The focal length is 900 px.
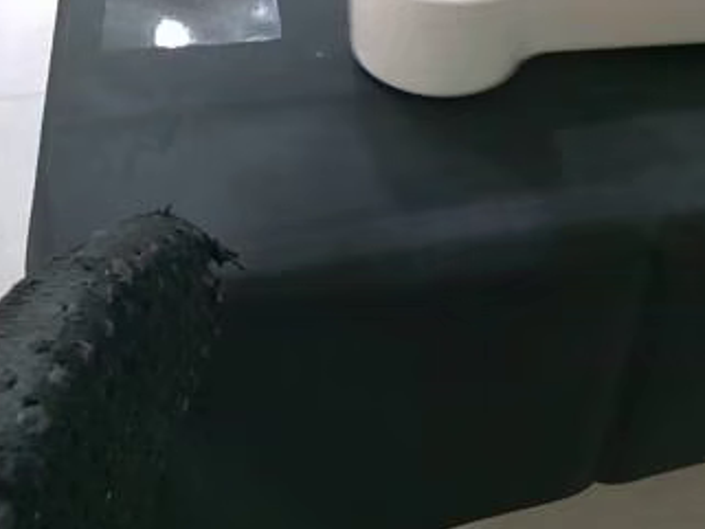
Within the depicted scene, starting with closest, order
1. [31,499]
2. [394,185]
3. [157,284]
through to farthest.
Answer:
[31,499] < [157,284] < [394,185]

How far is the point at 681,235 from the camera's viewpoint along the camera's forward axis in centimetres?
27.3

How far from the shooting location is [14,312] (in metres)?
0.076

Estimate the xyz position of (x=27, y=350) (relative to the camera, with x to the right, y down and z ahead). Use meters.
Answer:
(-0.024, 0.006, 0.071)

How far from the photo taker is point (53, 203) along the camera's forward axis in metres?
0.267

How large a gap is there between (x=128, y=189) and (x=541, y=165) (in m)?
0.126

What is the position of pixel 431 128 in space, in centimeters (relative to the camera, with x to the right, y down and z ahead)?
(2.6, -4.4, 28.6)

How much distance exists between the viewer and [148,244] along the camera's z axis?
3.48 inches

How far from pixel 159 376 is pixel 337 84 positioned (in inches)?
8.86

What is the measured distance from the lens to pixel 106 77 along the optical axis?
299 mm

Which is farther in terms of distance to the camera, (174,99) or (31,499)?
(174,99)

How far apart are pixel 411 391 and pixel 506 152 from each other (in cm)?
8.1

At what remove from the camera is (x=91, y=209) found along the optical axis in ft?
0.867

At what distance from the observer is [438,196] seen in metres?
0.272

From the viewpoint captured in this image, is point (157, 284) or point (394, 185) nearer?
point (157, 284)

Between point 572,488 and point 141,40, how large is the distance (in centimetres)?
22.9

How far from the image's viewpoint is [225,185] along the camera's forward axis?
0.270 metres

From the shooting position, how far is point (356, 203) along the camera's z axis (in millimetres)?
269

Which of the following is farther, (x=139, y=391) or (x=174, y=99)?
(x=174, y=99)

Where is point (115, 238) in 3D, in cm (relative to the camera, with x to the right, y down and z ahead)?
(-2.3, -0.3, 8.8)

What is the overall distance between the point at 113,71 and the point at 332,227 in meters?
0.099

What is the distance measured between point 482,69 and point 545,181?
41mm

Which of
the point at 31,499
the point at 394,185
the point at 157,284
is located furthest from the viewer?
the point at 394,185
